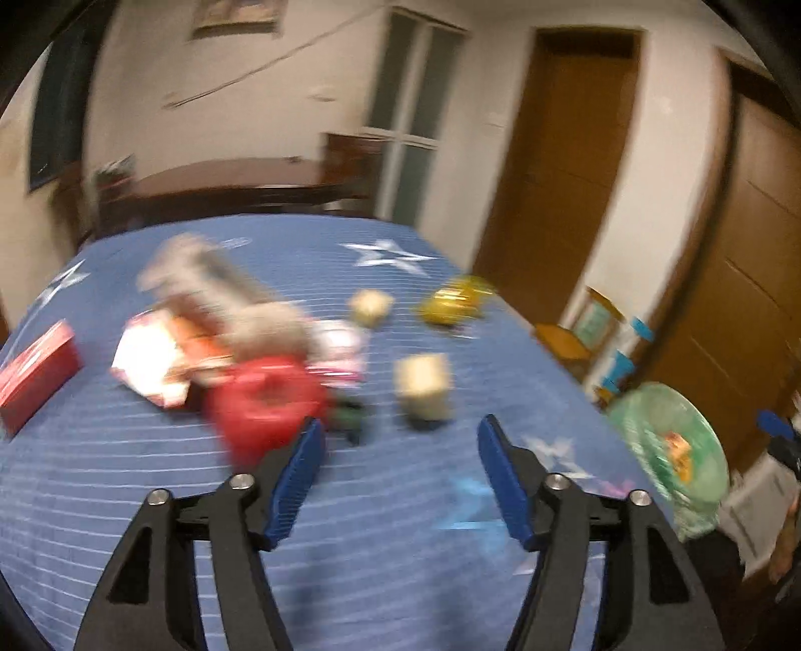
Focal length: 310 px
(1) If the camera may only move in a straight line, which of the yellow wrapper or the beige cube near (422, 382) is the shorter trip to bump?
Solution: The beige cube
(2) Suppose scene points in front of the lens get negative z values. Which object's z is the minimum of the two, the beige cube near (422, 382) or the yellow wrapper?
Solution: The yellow wrapper
